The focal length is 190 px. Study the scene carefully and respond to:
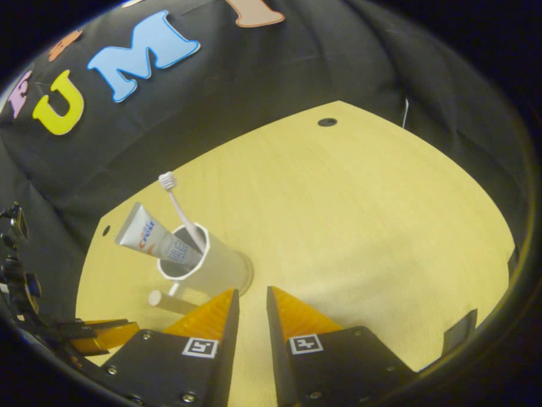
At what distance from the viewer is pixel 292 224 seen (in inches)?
11.62

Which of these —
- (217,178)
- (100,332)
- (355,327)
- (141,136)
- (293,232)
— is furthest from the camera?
(141,136)

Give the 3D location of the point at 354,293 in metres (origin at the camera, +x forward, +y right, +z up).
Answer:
(0.190, 0.103, -0.114)

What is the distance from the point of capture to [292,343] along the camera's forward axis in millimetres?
66

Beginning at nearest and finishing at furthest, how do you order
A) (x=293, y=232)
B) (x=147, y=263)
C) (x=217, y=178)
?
(x=293, y=232) → (x=147, y=263) → (x=217, y=178)

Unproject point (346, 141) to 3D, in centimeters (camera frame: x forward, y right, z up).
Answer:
(40.4, 17.5, 16.1)

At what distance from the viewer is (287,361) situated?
0.184 feet

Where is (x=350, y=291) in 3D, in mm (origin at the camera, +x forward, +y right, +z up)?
(193, 98, -112)

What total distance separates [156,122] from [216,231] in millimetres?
499

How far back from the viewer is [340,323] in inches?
6.64

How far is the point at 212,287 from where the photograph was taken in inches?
7.34

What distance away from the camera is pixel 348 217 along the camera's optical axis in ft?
0.88

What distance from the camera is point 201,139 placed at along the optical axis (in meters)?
0.61

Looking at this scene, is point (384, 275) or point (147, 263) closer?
point (384, 275)

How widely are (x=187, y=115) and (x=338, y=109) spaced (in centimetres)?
48.6

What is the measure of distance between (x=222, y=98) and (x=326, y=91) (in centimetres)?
35.3

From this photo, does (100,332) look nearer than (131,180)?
Yes

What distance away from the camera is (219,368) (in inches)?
1.98

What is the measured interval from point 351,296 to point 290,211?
6.92 inches

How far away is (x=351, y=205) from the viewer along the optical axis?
281 millimetres

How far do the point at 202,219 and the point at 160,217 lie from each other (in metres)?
0.16

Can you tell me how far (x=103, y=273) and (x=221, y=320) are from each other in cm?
55.2

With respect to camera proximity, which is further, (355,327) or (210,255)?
(210,255)
